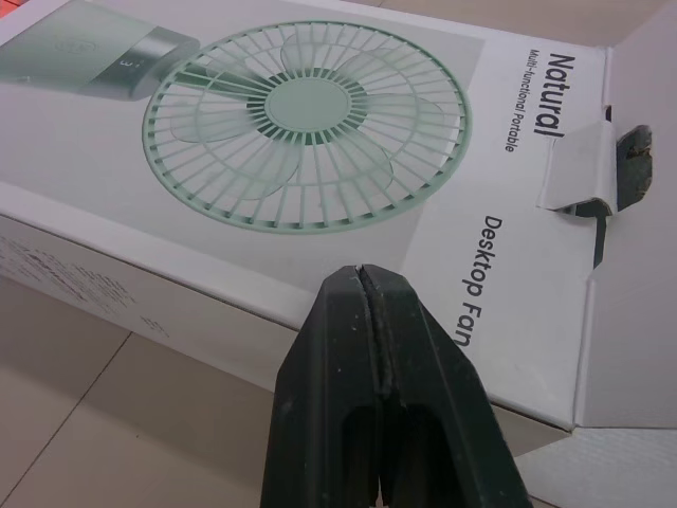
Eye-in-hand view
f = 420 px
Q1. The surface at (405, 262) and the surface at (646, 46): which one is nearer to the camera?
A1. the surface at (405, 262)

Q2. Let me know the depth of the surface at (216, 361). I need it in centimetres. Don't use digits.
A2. seventeen centimetres

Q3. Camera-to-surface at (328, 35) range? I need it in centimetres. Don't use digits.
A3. seventeen centimetres

